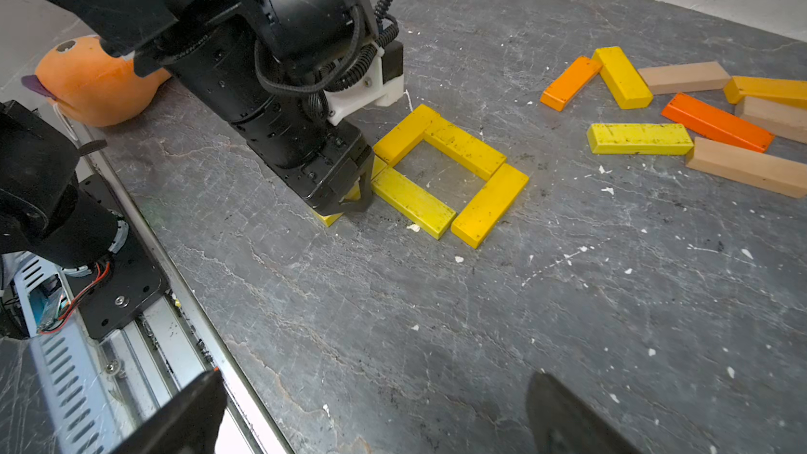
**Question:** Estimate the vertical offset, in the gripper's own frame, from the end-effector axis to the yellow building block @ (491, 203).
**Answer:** Down by 5.3 cm.

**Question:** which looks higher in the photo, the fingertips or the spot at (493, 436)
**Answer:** The fingertips.

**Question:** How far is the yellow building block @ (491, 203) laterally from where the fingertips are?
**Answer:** Right by 10.6 cm.

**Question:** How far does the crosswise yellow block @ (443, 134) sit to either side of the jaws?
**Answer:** Right by 6.9 cm.

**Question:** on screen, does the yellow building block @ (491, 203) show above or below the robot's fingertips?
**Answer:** Above.

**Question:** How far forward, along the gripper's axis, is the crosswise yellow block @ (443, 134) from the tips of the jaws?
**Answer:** 29.6 cm.

